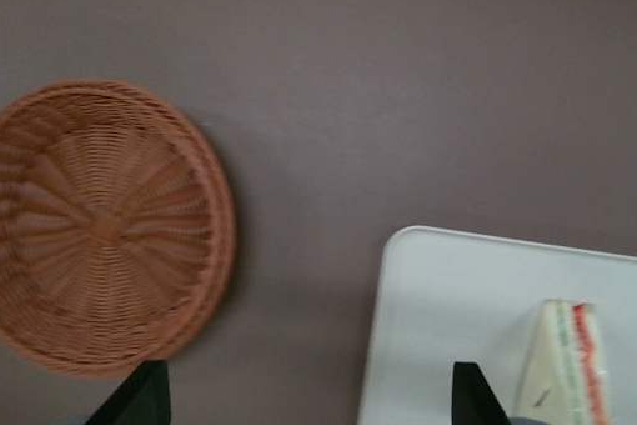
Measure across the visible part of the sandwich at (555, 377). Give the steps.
Actual size ≈ 8.3 cm
Edges: (522, 377), (605, 377)
Apparent size = 605 - 522 = 83 px
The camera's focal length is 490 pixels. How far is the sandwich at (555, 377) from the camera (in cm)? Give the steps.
Depth = focal length · actual size / apparent size = 490 · 8.3 / 83 = 49.0 cm
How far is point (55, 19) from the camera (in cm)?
52.2
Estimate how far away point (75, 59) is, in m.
0.522
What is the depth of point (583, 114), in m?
0.494
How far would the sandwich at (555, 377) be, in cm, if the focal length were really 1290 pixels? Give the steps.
Depth = focal length · actual size / apparent size = 1290 · 8.3 / 83 = 129.0 cm
